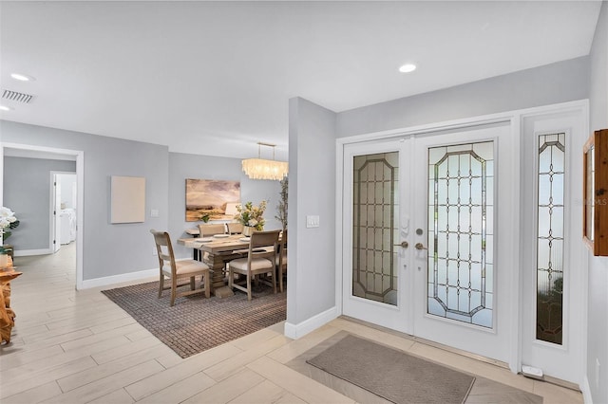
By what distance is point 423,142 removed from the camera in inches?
117

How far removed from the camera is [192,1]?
5.31 ft

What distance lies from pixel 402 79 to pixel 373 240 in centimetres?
168

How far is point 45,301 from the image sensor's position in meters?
4.11

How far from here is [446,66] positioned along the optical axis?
2.37 m

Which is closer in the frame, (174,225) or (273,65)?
(273,65)

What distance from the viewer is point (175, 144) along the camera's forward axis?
569 centimetres

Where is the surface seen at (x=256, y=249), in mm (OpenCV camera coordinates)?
(-785, 785, 4941)

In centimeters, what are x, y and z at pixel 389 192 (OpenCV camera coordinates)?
(92, -11, 324)

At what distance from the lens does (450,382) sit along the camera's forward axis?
2291 mm

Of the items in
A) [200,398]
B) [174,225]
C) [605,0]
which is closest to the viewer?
[605,0]

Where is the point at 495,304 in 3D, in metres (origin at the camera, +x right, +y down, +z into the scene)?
(1.63, 0.88, 2.57)

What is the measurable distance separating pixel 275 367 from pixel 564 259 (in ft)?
7.89

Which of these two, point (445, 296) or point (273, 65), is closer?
point (273, 65)

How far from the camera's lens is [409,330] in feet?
10.0

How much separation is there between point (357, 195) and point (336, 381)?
1.91m

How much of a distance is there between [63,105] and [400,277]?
4143 millimetres

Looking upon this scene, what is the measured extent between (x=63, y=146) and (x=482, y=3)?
5.34m

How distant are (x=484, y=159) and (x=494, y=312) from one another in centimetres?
131

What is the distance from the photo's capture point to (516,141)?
7.99ft

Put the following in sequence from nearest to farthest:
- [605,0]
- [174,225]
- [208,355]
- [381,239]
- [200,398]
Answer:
[605,0] < [200,398] < [208,355] < [381,239] < [174,225]

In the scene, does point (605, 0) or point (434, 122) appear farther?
point (434, 122)

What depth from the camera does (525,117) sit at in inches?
95.0
